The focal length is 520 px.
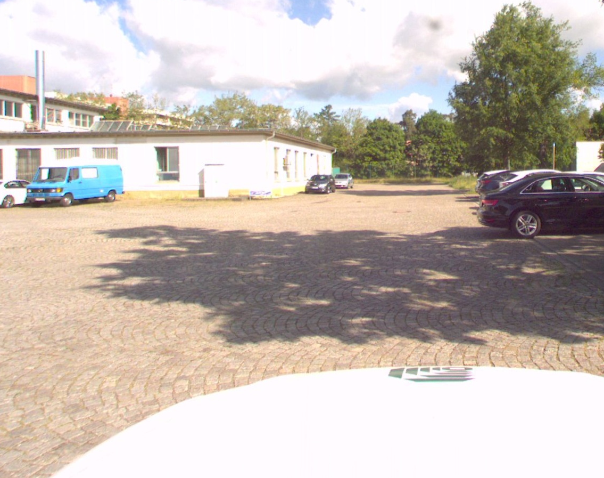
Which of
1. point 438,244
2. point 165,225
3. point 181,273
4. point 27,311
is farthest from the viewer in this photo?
point 165,225

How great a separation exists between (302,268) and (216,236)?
750 cm

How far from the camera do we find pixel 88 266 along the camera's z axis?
460 inches

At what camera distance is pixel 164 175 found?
3493 cm

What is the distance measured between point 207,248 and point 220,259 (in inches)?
99.4

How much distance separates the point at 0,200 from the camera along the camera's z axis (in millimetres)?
29542

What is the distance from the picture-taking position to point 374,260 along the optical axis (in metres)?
9.68

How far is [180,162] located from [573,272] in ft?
98.1

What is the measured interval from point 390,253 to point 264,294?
3.95m

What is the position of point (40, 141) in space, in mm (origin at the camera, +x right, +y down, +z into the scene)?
(-15535, -6213, 36271)

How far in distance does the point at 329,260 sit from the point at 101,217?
16.5 meters

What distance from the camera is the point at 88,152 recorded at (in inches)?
1407

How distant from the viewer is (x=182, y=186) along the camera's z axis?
1355 inches

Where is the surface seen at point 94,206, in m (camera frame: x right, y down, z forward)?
(-10.97, -2.01, 32.37)

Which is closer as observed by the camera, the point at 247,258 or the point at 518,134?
the point at 247,258

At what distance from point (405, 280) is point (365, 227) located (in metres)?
8.81

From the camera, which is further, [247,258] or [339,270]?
[247,258]

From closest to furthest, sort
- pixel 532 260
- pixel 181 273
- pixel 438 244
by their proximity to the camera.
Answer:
pixel 532 260, pixel 181 273, pixel 438 244

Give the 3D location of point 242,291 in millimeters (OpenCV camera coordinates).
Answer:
(-731, 706, 7837)

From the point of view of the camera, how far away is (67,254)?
1355 cm

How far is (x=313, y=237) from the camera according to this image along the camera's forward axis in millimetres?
14750

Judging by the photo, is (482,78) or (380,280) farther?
(482,78)

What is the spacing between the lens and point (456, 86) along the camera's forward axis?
30.6 meters
